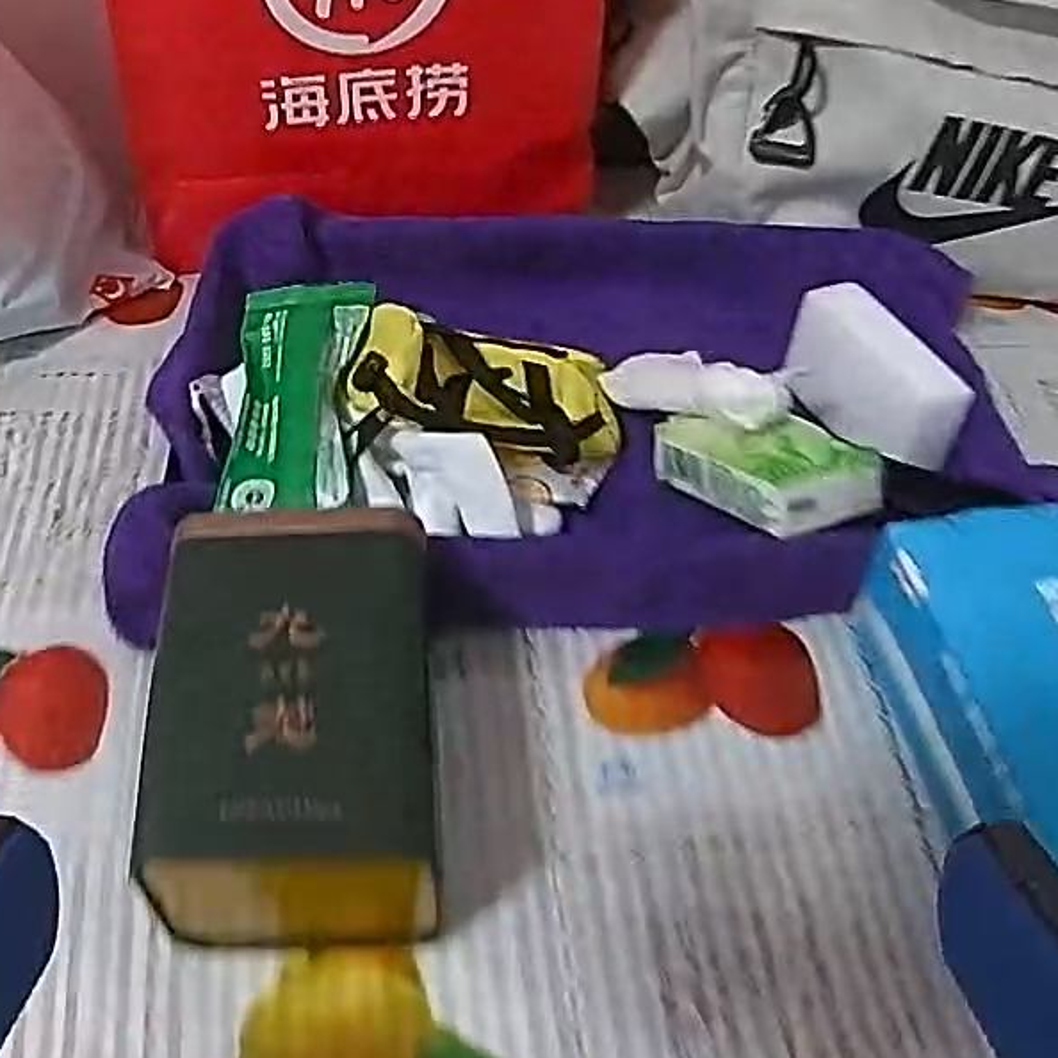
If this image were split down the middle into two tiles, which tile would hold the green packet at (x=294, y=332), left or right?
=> left
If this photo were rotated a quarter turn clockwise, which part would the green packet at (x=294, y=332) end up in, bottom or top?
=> top
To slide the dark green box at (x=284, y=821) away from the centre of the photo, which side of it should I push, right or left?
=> right
